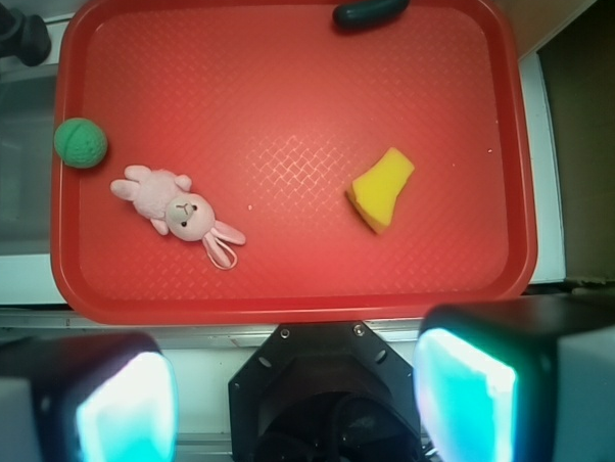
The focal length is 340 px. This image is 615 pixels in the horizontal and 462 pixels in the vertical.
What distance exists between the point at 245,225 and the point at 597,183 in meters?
0.300

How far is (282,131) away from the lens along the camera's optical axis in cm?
29.3

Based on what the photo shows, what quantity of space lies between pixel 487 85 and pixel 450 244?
0.154 m

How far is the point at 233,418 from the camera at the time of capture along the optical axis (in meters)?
0.259

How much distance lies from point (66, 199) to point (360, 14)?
0.301 metres

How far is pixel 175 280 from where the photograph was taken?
0.278m

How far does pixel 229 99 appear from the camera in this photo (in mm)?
293

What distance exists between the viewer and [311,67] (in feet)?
0.980

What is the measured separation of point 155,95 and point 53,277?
7.02 inches

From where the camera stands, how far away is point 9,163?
0.300 m

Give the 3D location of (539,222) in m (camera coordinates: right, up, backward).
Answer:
(0.213, 0.008, -0.302)

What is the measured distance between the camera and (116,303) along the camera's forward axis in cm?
27.1

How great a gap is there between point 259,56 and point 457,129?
0.188m

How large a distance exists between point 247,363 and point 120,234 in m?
0.153

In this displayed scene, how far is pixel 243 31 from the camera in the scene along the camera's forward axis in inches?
11.74

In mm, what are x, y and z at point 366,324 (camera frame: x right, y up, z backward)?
(48, -76, -273)

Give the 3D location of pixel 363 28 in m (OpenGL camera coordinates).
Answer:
(0.051, 0.186, -0.304)

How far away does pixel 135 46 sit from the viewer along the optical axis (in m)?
0.292
